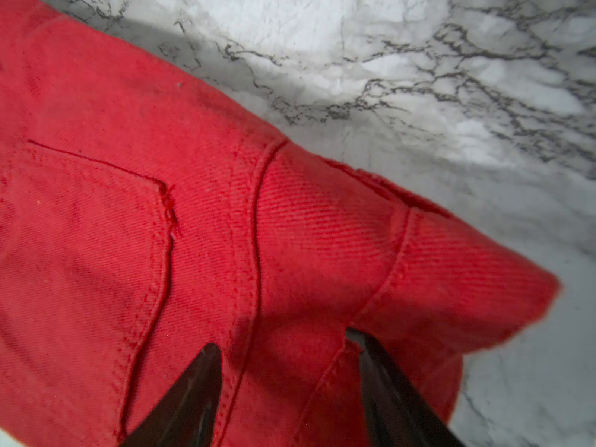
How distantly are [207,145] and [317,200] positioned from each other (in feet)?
0.149

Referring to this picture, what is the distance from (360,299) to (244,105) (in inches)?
3.72

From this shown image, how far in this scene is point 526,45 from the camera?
0.305 ft

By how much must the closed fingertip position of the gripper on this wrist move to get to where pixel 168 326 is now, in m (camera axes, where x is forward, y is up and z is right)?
(0.007, 0.008, -0.052)

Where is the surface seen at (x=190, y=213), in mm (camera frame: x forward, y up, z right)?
(95, 4, -42)

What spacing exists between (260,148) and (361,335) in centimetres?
6.8

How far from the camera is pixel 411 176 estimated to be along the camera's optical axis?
102 millimetres

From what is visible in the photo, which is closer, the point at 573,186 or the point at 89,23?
the point at 573,186

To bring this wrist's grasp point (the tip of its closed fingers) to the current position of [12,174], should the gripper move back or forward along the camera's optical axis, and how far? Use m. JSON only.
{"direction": "forward", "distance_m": 0.025}

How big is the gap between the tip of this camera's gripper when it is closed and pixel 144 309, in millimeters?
64

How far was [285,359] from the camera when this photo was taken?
3.64 inches

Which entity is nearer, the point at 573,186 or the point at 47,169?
the point at 573,186

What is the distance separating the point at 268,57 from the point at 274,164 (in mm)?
62

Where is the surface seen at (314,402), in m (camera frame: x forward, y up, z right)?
(0.092, -0.060, 0.006)

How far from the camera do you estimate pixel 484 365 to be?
0.320ft

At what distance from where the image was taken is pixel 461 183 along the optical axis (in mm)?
98

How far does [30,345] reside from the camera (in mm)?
119

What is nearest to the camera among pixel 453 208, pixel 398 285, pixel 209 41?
pixel 398 285

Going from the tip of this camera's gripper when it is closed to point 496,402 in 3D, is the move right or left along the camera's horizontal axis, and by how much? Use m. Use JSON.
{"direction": "right", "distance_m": 0.076}

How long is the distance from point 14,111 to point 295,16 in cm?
14.8

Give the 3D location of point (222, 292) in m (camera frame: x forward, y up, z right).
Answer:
(0.096, -0.025, -0.029)

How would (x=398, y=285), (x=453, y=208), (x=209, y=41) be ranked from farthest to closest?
(x=209, y=41)
(x=453, y=208)
(x=398, y=285)

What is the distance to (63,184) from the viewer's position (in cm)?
11.2

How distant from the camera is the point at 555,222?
0.092m

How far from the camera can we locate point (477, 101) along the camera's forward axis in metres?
0.097

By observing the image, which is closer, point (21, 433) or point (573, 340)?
point (573, 340)

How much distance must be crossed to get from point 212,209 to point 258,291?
3.3 cm
